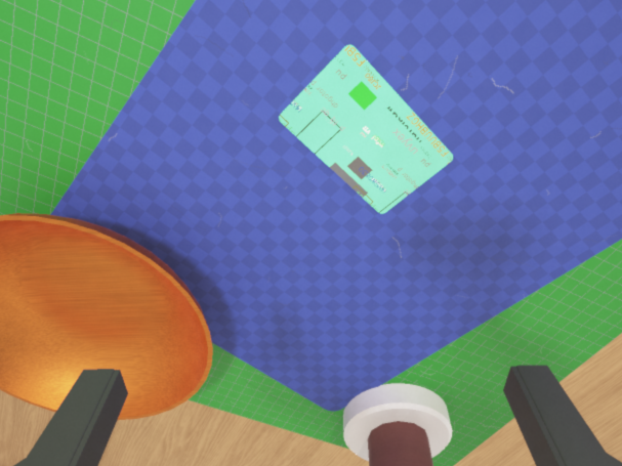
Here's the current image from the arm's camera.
> At what distance from the camera does the point at (255, 458) appear? Tell me briefly.
The point at (255, 458) sits about 1.588 m away.
> I need to know: is the card located at (365, 131) over 0.6 m from the camera? (yes/no)
no
> ok so the point at (171, 187) and the point at (510, 357), which one is further away from the camera in this shot
Tell me briefly.
My answer is the point at (510, 357).
> Tell me if the bowl located at (88, 314) is beyond 0.1 m from the camera. (yes/no)
yes
> Which of the point at (160, 43) and the point at (359, 214) is at the front, depth-wise? Tell me briefly.
the point at (160, 43)
> Straight-line distance, the bowl located at (88, 314) to the card located at (365, 131)? Tell me briefly.
About 0.238 m apart.
> Estimate depth: the point at (427, 51). Tell me briefly.
Depth: 0.220 m.
